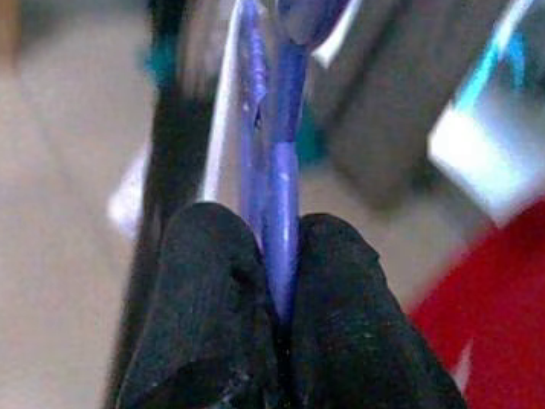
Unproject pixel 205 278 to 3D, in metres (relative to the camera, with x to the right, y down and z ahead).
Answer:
(-0.008, 0.008, 0.070)

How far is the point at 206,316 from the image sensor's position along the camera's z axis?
0.214ft

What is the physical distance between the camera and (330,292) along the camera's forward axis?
7.2 centimetres

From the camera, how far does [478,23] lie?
970 mm

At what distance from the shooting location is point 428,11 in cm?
101.0

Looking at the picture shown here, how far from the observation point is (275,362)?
0.068 meters

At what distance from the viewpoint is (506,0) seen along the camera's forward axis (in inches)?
37.09

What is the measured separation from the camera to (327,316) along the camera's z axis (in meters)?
0.069

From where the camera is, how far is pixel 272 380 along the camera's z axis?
65 mm

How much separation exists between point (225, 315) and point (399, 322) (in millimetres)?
19

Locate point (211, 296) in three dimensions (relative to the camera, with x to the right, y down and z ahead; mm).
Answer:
(-7, 10, 68)

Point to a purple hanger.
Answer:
(266, 153)
